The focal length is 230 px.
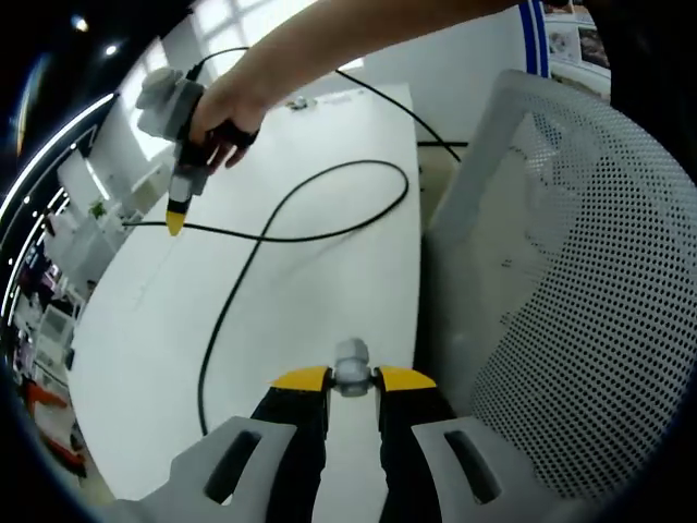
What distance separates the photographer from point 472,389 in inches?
6.74

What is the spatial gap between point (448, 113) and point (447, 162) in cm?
52.7

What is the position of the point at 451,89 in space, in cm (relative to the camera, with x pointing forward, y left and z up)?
(143.1, -85.8, 150.4)

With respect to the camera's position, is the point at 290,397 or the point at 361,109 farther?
the point at 361,109

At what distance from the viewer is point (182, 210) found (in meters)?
0.207

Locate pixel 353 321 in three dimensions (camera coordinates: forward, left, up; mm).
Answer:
(244, -2, -62)

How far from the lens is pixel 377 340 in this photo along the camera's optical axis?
22.5 cm

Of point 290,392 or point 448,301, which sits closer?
point 290,392

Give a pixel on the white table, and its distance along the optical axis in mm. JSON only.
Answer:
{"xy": [328, 306], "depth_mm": 262}

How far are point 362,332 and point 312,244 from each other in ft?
0.524

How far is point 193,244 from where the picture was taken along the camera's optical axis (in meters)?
0.425

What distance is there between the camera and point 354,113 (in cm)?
83.2

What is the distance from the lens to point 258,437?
4.9cm

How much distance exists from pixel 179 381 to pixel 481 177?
452mm

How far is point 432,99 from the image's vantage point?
156.0 centimetres

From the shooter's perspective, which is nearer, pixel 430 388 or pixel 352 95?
pixel 430 388

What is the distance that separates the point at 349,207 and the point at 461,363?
11.34 inches

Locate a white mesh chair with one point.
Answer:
(566, 274)

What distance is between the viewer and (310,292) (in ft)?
0.918

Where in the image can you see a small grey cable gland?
[351,365]
